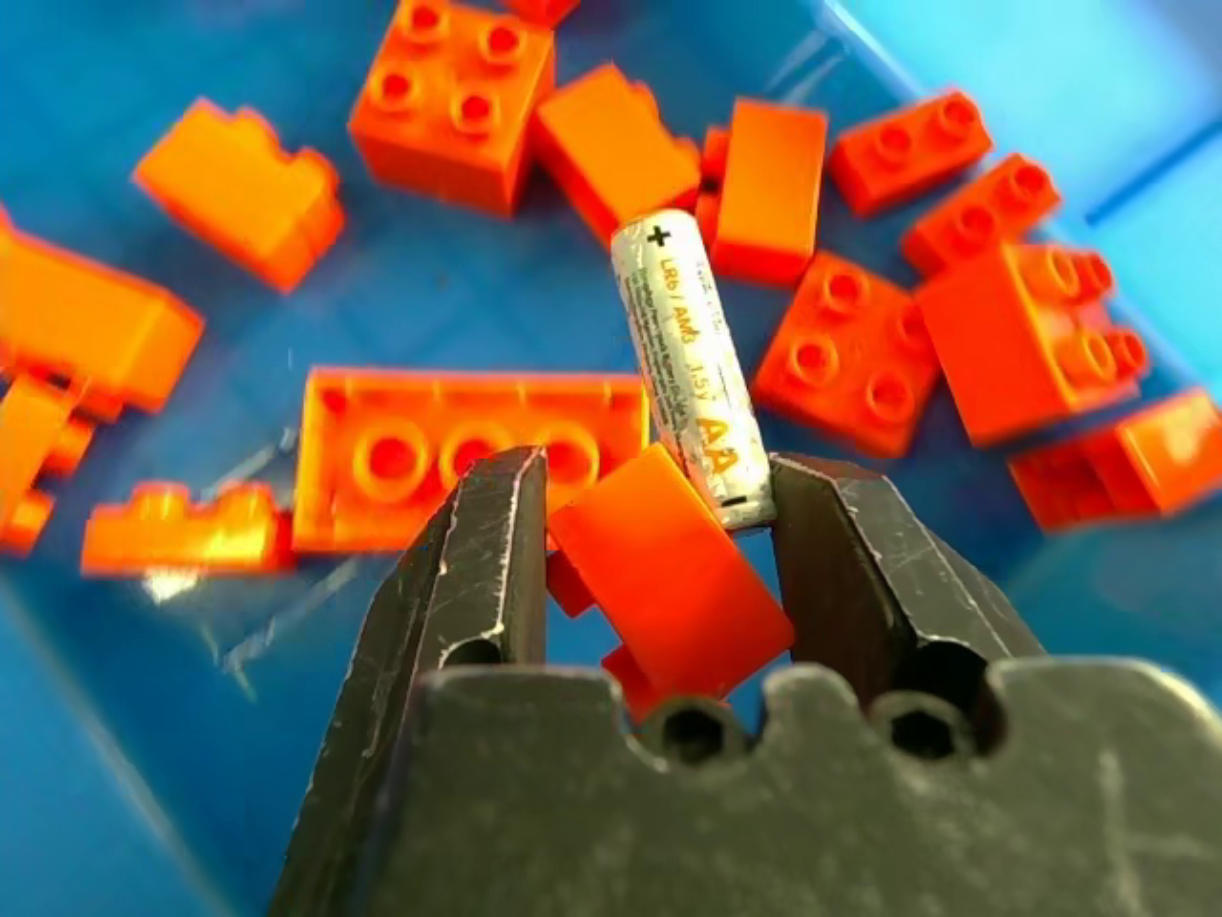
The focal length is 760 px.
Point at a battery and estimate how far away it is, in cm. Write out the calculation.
Pixel: (707, 425)
Edges: (647, 217), (735, 527)
Size in pixels = √((735 − 647)² + (527 − 217)²) = 322 px
Real size ≈ 4.7 cm
Distance from the camera = focal length × real size ÷ size in pixels = 760 × 4.7 ÷ 322 = 11.1 cm
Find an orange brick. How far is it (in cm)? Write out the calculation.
Pixel: (461, 75)
Edges: (369, 76), (528, 124)
Size in pixels = √((528 − 369)² + (124 − 76)²) = 166 px
Real size ≈ 3.0 cm
Distance from the camera = focal length × real size ÷ size in pixels = 760 × 3.0 ÷ 166 = 13.7 cm
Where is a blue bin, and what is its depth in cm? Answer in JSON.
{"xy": [167, 702], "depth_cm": 12.2}
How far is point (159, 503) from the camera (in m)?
0.12
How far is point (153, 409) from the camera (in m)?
0.14
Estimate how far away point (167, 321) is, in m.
0.13
